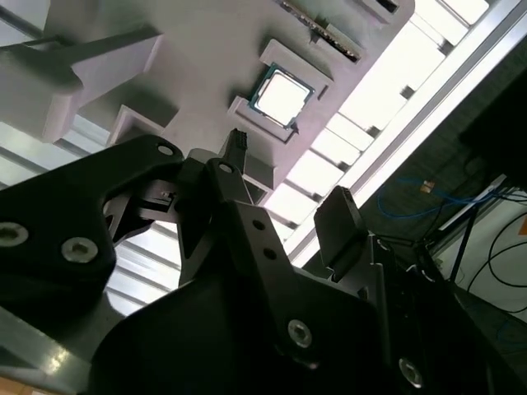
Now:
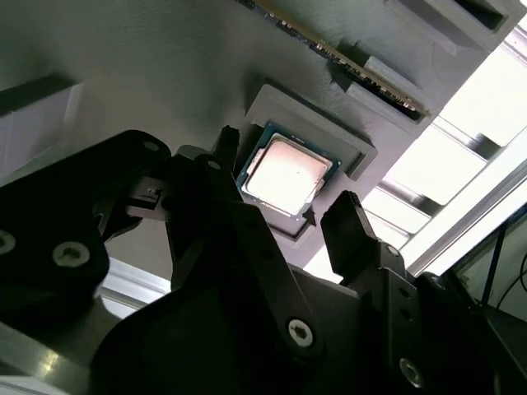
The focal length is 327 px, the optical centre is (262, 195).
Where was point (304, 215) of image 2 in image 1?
[291, 126]
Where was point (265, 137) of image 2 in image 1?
[270, 72]
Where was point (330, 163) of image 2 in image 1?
[308, 91]
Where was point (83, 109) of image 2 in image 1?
[161, 51]
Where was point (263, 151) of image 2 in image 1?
[269, 80]
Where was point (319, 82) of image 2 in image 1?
[303, 41]
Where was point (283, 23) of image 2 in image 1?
[284, 3]
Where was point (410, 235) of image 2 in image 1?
[360, 152]
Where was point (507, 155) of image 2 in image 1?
[419, 96]
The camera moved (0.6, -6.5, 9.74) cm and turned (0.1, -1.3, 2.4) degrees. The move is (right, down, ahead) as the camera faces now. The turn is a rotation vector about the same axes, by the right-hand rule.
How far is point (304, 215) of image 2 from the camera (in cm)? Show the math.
Same point in image 1: (291, 126)
Lens distortion: small
Corrected for the turn = (291, 126) rotated by (-0.1, 1.3, -2.4) degrees = (296, 125)
Parallax in y = 125 - 215 = -90 px
Pixels from centre = 125 - 195 = -70 px
Depth = (focal length * move down - pixels from centre * move ahead) / parallax = (327 * (-6.5) - (-70) * 9.74) / (-90) = (-2125.5 - (-681.8)) / (-90) = -1443.7 / (-90) = 16.0 cm
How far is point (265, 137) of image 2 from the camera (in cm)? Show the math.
Same point in image 1: (270, 72)
Lens distortion: small
Corrected for the turn = (270, 72) rotated by (-0.1, 1.3, -2.4) degrees = (272, 72)
Parallax in y = 72 - 137 = -65 px
Pixels from centre = 72 - 195 = -123 px
Depth = (focal length * move down - pixels from centre * move ahead) / parallax = (327 * (-6.5) - (-123) * 9.74) / (-65) = (-2125.5 - (-1198.02)) / (-65) = -927.48 / (-65) = 14.3 cm
